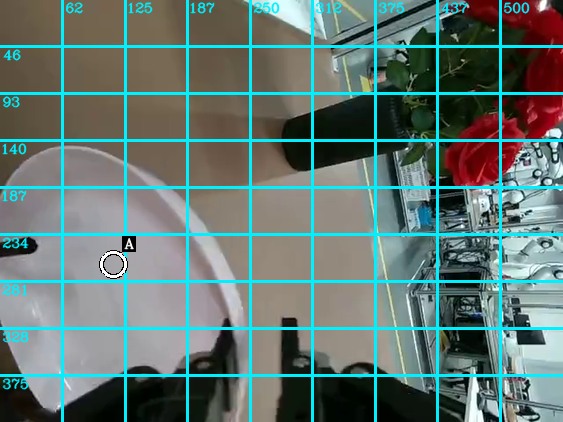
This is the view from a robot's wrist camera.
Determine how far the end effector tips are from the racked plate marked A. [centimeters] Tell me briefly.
8.2 cm, roughly.
